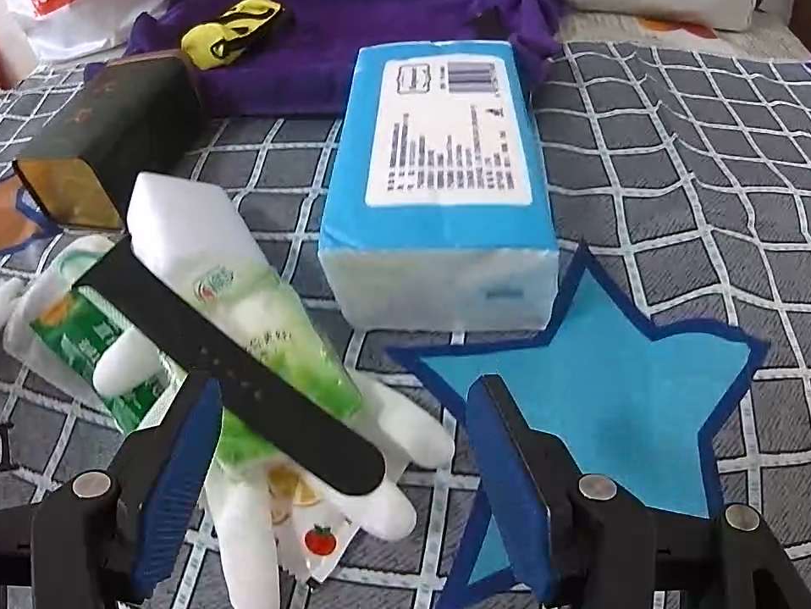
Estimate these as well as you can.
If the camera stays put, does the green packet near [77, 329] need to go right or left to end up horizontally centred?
right
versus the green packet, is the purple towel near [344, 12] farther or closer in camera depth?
farther
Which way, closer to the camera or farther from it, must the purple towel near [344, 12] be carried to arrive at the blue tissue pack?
closer
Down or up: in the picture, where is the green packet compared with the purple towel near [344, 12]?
down
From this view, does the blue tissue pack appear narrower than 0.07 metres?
no
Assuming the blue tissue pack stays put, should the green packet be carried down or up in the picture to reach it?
up
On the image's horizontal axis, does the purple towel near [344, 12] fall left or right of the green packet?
right
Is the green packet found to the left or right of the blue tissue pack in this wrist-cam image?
left
